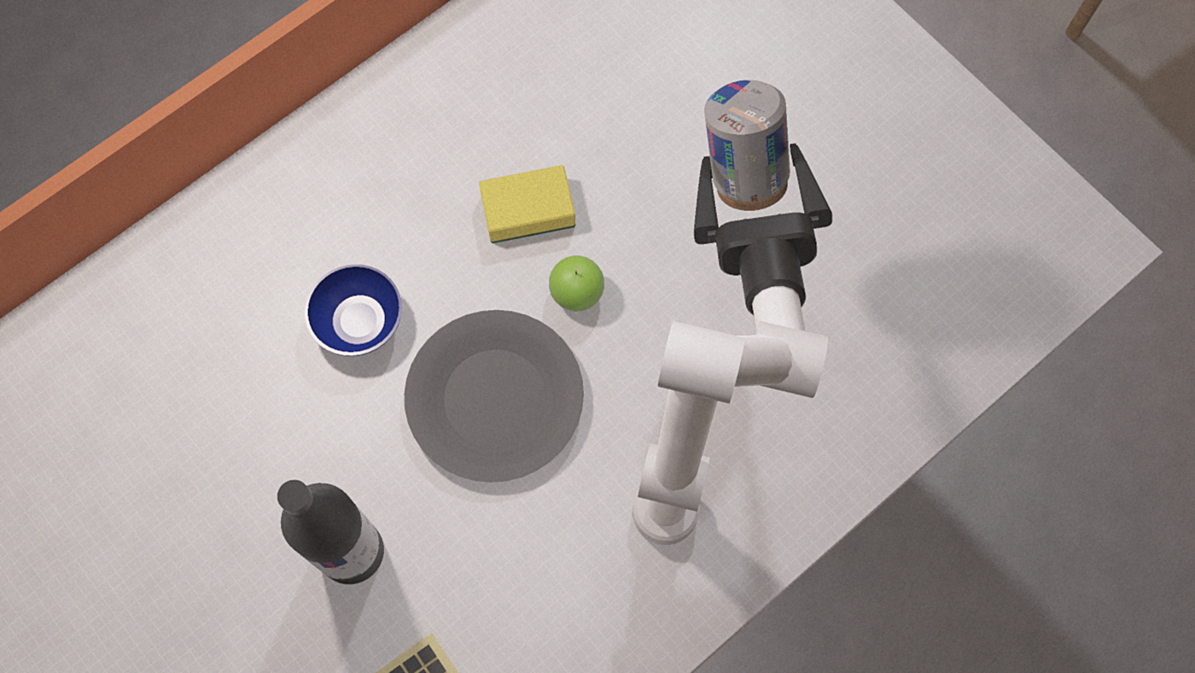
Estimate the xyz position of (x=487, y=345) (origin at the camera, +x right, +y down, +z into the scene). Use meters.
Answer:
(-0.132, 0.011, 1.569)

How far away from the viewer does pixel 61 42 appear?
2459mm

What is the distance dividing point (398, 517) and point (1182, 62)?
1777 mm

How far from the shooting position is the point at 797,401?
1.552 m

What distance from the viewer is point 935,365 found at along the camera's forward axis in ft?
5.141

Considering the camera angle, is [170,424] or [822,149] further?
[822,149]

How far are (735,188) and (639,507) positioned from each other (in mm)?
378

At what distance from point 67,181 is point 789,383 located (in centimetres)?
86.8

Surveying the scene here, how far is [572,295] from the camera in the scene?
1539 millimetres

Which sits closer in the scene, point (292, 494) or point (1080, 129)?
point (292, 494)

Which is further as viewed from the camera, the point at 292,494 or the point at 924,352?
the point at 924,352

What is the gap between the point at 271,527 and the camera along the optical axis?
1.503 m

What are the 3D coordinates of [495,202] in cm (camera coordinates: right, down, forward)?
(-12.5, -16.3, 159.5)

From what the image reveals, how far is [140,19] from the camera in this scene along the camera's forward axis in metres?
2.476

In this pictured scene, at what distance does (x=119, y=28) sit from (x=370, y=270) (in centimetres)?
121.0

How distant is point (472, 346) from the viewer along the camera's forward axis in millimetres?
1567

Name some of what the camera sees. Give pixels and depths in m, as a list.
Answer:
- bowl (353,310): 1.586 m
- plate (493,395): 1.551 m

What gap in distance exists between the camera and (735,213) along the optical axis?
163.3cm
